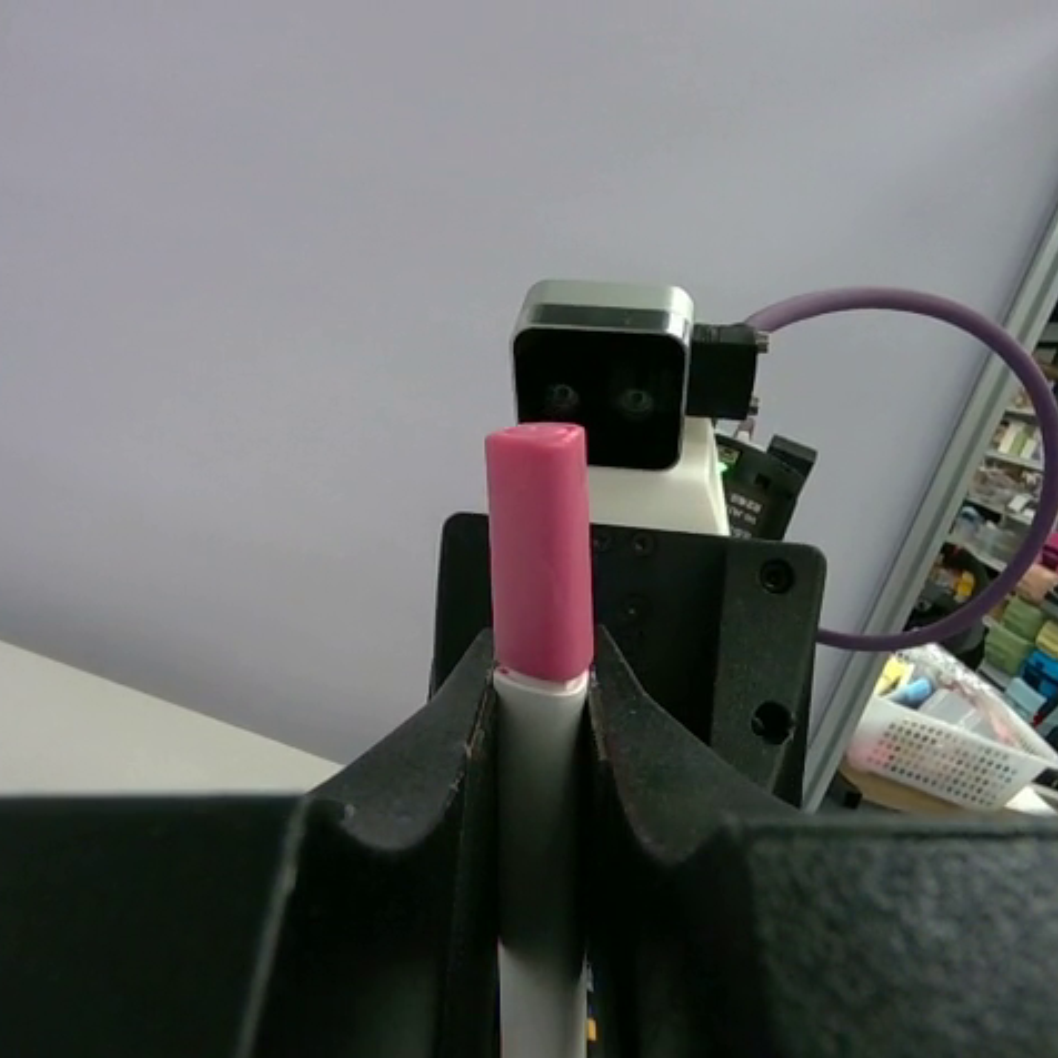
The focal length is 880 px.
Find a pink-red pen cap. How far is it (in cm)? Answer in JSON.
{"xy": [539, 494], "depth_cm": 10.9}
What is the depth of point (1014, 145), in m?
0.75
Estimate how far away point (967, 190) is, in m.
0.76
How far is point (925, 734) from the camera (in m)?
1.02
